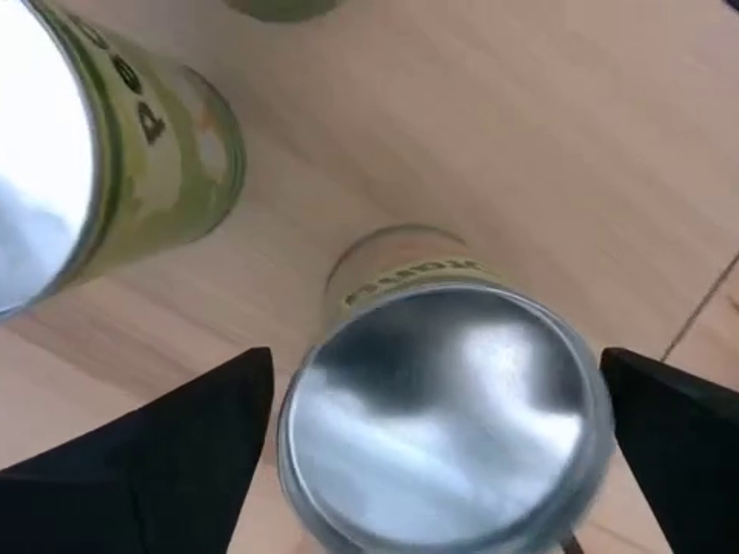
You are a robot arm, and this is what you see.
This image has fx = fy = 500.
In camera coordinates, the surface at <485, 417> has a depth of 4 in.
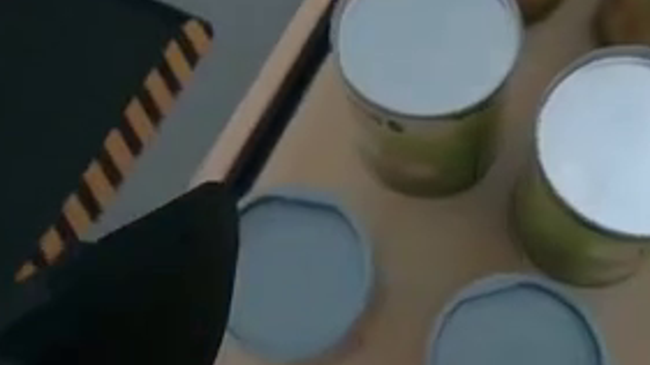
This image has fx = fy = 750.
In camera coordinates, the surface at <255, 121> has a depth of 15 in.
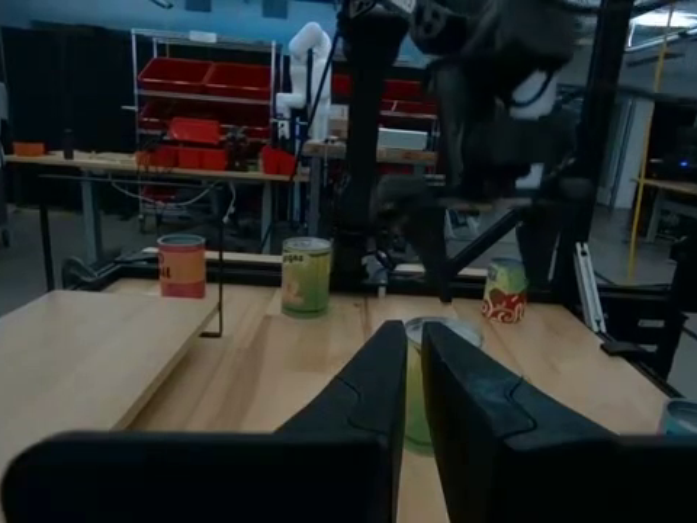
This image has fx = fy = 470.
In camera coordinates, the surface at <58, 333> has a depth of 17 in.
